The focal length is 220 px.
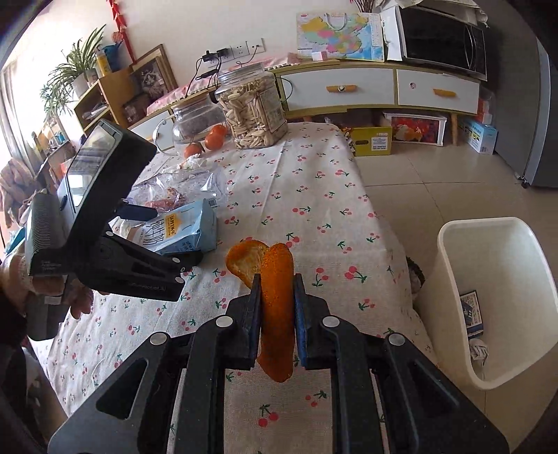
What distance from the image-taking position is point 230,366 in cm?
6.3

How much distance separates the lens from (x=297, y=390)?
11.2cm

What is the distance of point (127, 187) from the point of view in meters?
0.108

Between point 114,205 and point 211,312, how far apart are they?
0.114 m

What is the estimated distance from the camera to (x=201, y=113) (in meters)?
0.362

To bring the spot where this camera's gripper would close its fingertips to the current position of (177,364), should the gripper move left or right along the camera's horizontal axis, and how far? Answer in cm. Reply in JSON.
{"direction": "left", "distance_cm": 3.9}

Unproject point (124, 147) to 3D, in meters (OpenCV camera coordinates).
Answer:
(-0.089, -0.047, 0.095)

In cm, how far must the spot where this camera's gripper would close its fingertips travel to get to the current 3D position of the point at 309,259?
6.2

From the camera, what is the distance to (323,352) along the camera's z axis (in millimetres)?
64

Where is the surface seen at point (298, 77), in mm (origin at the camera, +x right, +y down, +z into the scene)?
(78, -605, 707)

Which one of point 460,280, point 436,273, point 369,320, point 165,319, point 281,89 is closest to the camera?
point 369,320

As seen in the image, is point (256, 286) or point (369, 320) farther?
point (369, 320)

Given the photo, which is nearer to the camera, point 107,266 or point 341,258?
point 107,266

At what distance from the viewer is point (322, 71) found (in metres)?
0.674

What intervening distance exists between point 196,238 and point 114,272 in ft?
0.307

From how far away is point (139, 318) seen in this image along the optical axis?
0.569ft

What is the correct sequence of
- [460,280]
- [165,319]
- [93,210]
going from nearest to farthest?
[93,210] → [165,319] → [460,280]

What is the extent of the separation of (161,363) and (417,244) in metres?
0.617

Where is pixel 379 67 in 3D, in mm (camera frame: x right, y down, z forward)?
(404, -641, 614)

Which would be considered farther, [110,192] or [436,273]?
[436,273]

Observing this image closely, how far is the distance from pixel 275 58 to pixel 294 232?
2.880ft

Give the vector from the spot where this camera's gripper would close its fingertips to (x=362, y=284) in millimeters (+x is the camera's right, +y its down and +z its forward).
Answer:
(66, 8, 29)

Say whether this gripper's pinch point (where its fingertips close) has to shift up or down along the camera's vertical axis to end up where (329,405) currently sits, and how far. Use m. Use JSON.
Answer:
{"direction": "down", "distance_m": 0.078}

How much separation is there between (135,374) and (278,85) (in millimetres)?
938

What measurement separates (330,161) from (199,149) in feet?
0.871

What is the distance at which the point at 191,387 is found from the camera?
0.143 ft

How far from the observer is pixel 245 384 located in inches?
4.67
